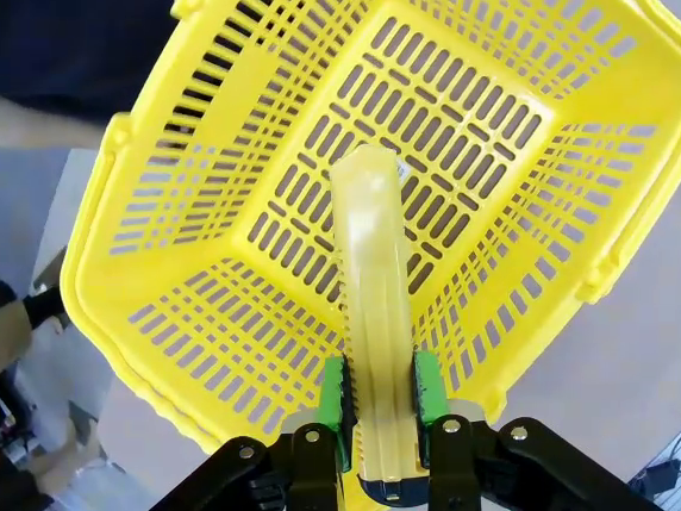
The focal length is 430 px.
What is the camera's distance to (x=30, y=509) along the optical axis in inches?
45.98

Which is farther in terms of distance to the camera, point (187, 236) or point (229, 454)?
point (187, 236)

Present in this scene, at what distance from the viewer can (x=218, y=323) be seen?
0.327 meters

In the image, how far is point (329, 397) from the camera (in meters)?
0.122

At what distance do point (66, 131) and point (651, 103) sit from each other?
1.970ft

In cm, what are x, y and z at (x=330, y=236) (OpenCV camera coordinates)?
(-0.9, -1.7, 39.3)

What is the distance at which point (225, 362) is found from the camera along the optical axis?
299 millimetres

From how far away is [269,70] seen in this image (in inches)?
11.25

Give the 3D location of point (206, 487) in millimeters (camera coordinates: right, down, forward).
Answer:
(-31, 53, 86)

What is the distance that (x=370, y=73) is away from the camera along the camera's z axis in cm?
35.8

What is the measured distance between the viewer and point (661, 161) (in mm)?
159

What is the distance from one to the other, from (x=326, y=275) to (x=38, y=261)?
194.4 cm

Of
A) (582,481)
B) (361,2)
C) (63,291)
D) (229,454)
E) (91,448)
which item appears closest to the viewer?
(582,481)

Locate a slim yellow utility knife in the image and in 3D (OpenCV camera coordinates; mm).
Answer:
[375, 321], at (11, 21, 134)

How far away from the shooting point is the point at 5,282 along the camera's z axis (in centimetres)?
183.2

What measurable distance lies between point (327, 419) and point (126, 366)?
0.200 m

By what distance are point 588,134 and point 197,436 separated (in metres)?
0.329

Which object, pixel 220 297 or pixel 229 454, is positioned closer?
pixel 229 454

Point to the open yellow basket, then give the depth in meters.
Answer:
(212, 321), 0.324 meters
